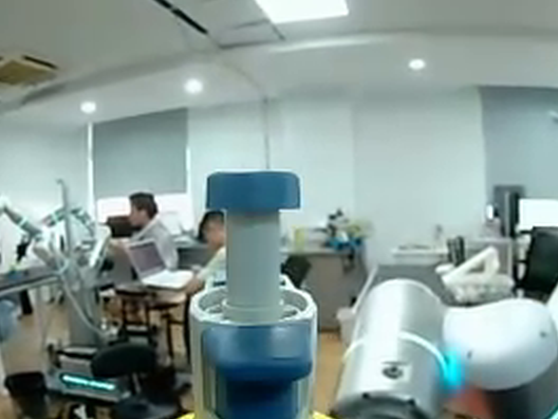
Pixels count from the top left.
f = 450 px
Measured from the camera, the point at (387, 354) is 34.7 cm away.
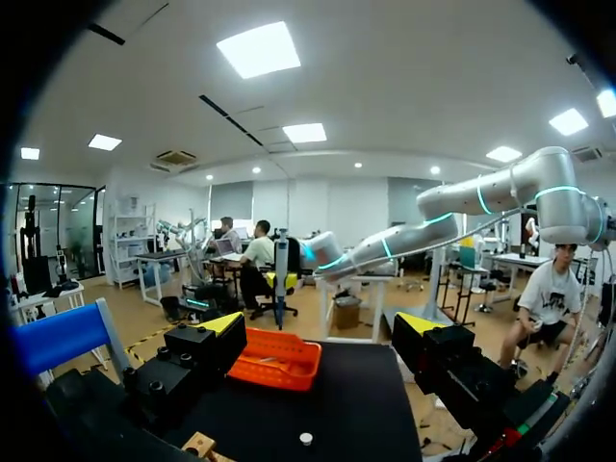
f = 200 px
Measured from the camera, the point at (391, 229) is 62.3 cm away.
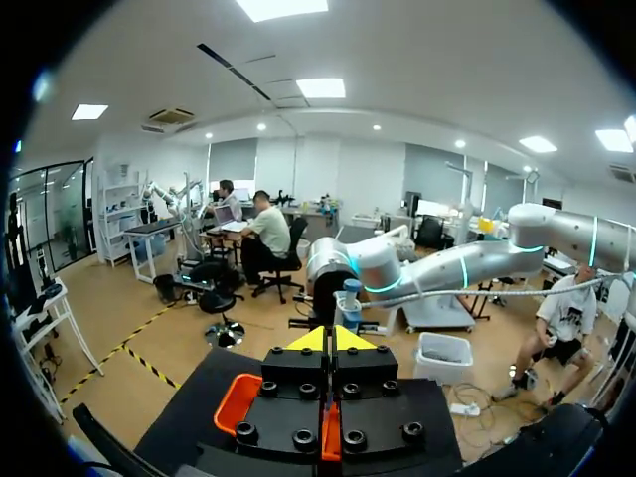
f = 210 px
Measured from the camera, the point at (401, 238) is 200.6 cm away.
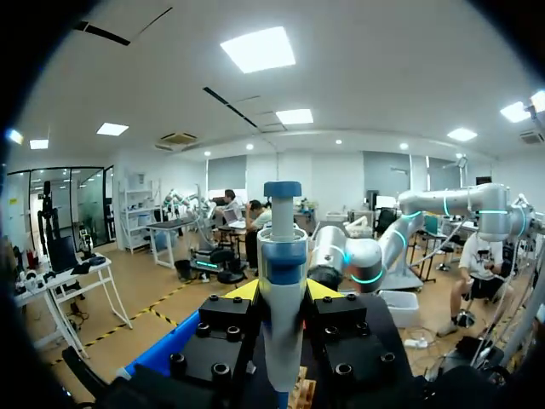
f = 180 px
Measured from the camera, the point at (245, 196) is 566.9 cm away.
